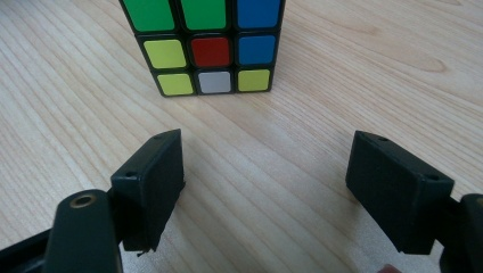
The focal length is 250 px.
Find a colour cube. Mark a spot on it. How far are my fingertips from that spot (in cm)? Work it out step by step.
Where the fingertips would meet: at (260, 150), depth ≈ 11.2 cm
Colour cube: at (207, 43), depth ≈ 8.7 cm
Forward = object depth − fingertip depth = 8.7 − 11.2 = -2.5 cm
Right of the fingertips ≈ -2.1 cm
Down from the fingertips ≈ -3.9 cm
Total distance = √(forward² + right² + down²) = √((-2.5)² + (-2.1)² + (-3.9)²) = 5.1 cm
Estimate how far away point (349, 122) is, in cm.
11.8
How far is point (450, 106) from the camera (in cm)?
12.2
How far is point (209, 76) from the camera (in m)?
0.101
